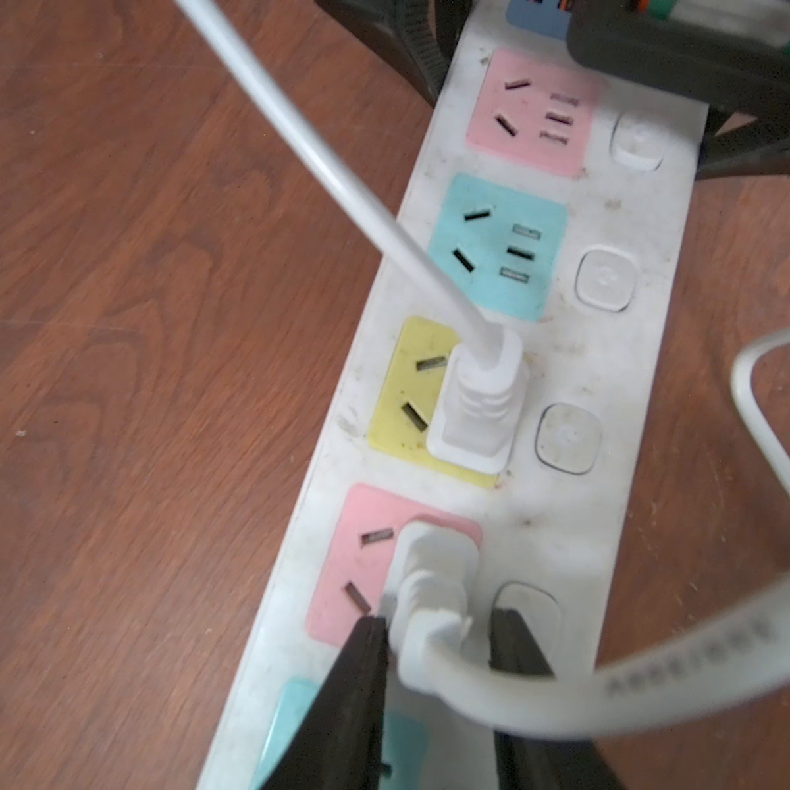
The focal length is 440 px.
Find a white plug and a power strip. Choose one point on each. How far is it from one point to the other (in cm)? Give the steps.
White plug: at (435, 552), depth ≈ 9.7 cm
Power strip: at (589, 284), depth ≈ 11.6 cm
Gap across the image ≈ 7.1 cm
Depth gap = 11.6 - 9.7 = 1.9 cm
Straight-line distance = sqrt(gap across the image^2 + depth gap^2) = sqrt(7.1^2 + 1.9^2) = 7.3 cm
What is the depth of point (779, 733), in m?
0.124
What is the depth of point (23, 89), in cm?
16.1
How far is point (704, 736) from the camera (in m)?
0.123
